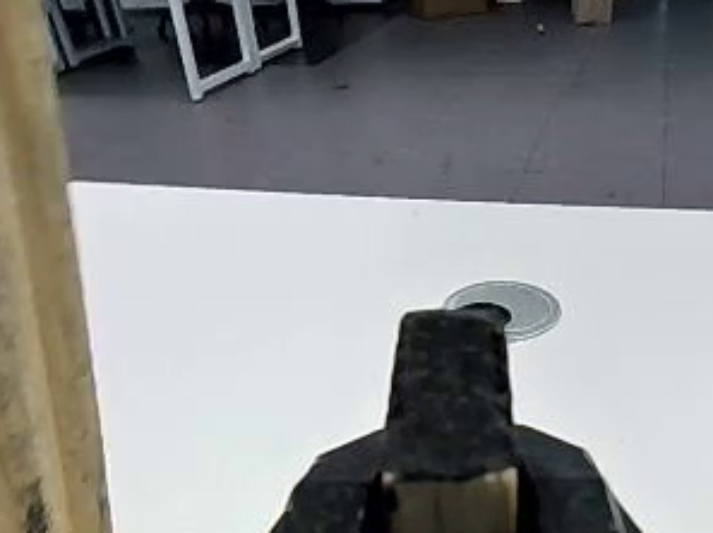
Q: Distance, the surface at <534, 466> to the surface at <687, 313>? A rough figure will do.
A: 0.26 m.
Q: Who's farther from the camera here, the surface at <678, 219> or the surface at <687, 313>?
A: The surface at <678, 219>.
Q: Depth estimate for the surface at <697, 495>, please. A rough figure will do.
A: 0.21 m.
